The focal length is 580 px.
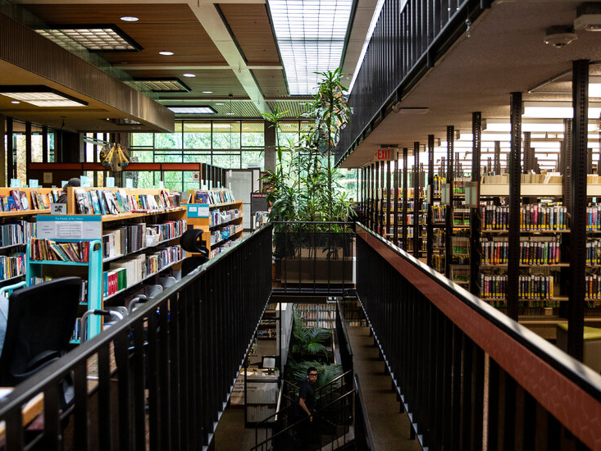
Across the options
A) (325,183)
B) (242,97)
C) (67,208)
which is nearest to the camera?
(67,208)

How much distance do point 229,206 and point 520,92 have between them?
10.7 meters

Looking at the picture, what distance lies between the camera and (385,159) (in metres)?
12.5

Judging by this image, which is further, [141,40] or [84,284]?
[141,40]

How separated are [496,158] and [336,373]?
5901mm

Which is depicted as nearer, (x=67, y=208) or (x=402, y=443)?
(x=402, y=443)

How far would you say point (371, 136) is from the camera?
989 centimetres

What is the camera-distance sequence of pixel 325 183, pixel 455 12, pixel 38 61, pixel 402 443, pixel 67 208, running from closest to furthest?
pixel 455 12 → pixel 402 443 → pixel 67 208 → pixel 38 61 → pixel 325 183

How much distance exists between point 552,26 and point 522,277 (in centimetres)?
457

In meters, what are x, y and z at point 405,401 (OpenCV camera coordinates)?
(0.73, 1.22, 4.00)

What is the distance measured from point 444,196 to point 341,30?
3.43 metres

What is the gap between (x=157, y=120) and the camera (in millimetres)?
14338

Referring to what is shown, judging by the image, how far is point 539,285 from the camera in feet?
24.2

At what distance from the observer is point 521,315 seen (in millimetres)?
7415

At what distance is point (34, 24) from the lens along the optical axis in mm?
8862

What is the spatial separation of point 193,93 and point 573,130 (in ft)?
41.9

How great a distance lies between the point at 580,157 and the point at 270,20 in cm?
556

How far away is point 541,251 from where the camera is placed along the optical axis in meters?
7.37

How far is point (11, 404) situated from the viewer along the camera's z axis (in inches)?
45.7

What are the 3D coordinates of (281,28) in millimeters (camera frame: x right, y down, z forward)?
(-292, -3075, 9061)

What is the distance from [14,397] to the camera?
119 cm

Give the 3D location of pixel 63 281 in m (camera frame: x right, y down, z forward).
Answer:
(-1.29, 0.31, 3.18)

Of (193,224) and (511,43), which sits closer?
(511,43)
